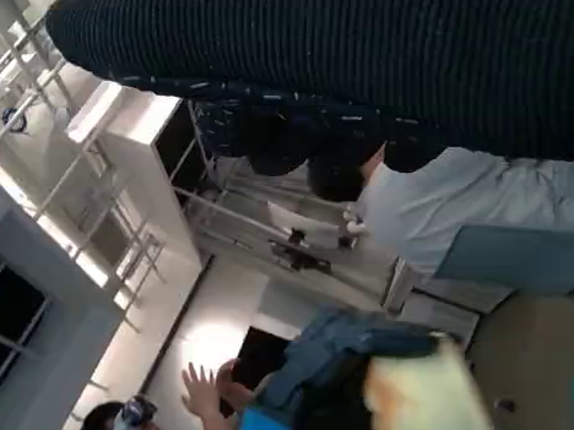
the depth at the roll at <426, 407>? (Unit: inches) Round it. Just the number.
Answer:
7
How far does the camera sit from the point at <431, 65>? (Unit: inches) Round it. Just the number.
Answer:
3
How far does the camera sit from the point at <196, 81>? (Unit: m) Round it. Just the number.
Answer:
0.10
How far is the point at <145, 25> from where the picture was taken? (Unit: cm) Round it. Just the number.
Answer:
10
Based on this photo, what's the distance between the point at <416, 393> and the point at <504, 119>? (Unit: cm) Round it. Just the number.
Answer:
14
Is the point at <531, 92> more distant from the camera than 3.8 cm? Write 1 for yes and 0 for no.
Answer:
1
